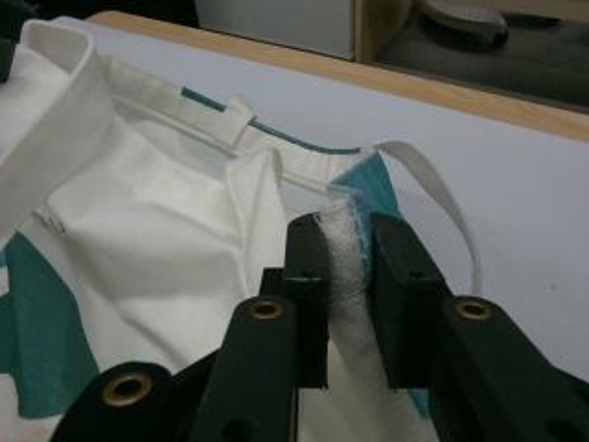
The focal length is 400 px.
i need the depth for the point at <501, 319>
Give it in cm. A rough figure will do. 7 cm
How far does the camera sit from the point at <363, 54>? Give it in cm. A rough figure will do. 155 cm
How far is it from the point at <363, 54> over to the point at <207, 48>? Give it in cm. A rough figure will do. 115 cm
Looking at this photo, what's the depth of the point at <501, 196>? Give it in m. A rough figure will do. 0.31 m
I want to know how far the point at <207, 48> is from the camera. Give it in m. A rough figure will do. 0.55 m
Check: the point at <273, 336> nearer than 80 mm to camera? Yes
